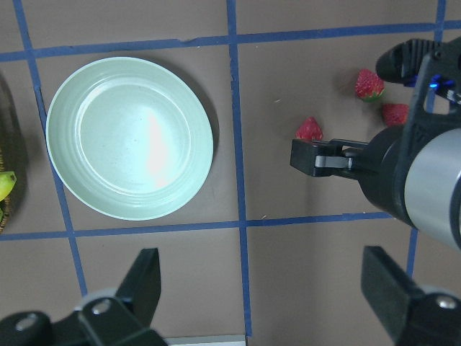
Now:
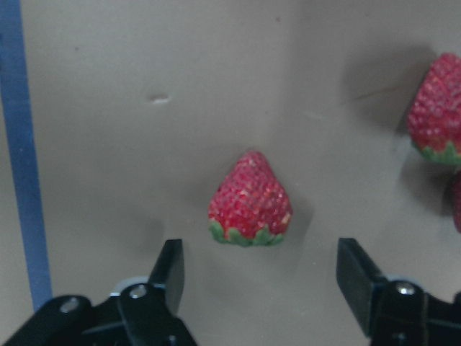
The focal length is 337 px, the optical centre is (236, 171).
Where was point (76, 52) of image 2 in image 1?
[253, 91]
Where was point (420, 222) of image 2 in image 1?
[376, 129]
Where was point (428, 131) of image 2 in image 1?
[360, 92]
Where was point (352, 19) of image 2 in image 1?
[331, 65]
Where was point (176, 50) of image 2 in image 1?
[281, 84]
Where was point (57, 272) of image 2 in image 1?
[246, 170]
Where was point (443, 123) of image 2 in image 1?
[363, 88]
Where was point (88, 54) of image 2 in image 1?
[256, 91]
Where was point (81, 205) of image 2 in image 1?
[254, 141]
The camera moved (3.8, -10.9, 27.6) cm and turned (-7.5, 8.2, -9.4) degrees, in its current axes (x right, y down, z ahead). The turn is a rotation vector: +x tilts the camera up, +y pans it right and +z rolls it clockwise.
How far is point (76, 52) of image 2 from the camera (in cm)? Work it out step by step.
In image 1: (253, 91)
Lens distortion: small
Corrected for the turn = (253, 91) rotated by (7.5, -8.2, 9.4) degrees = (222, 43)
Parallax in x = 222 − 76 = 146 px
Pixels from centre = 222 − 236 = -14 px
Depth = (focal length × move right − pixels from centre × move ahead) ÷ parallax = (337 × 3.8 − (-14) × 27.6) ÷ 146 = (1280.6 − (-386.4)) ÷ 146 = 1667 ÷ 146 = 11.4 cm
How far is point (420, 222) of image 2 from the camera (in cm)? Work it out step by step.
In image 1: (376, 129)
Lens distortion: small
Corrected for the turn = (376, 129) rotated by (7.5, -8.2, 9.4) degrees = (333, 106)
Parallax in y = 106 − 222 = -116 px
Pixels from centre = 106 − 171 = -65 px
Depth = (focal length × move down − pixels from centre × move ahead) ÷ parallax = (337 × (-10.9) − (-65) × 27.6) ÷ (-116) = (-3673.3 − (-1794)) ÷ (-116) = -1879.3 ÷ (-116) = 16.2 cm
